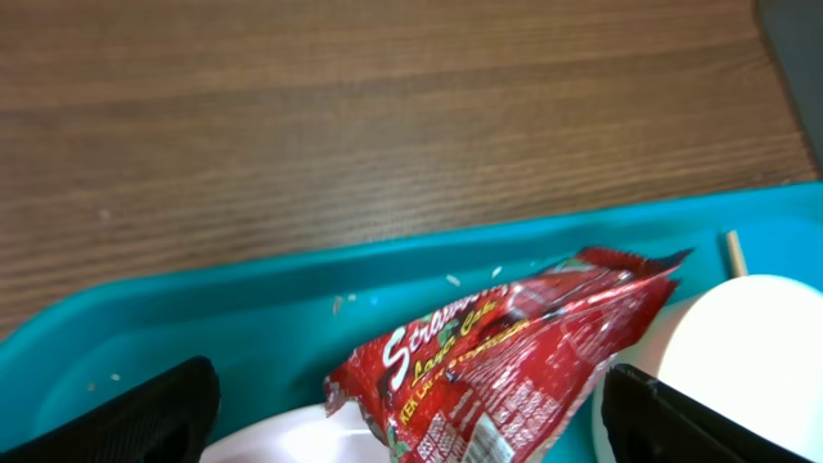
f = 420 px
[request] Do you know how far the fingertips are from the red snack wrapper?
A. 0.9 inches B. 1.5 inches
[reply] B
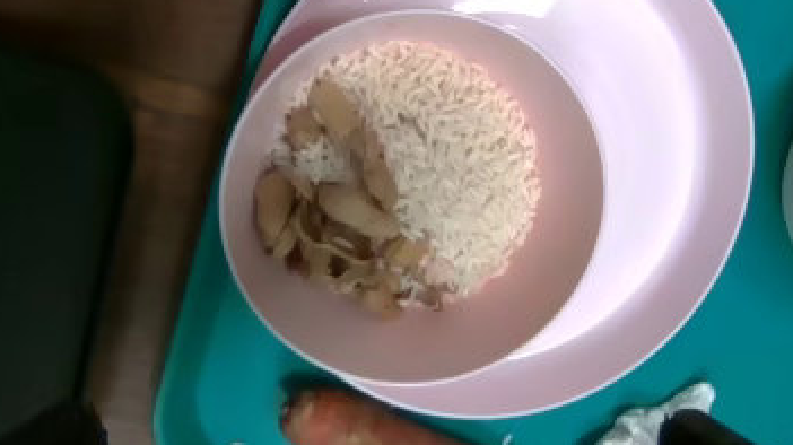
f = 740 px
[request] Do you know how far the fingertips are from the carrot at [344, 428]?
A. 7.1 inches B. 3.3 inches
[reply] A
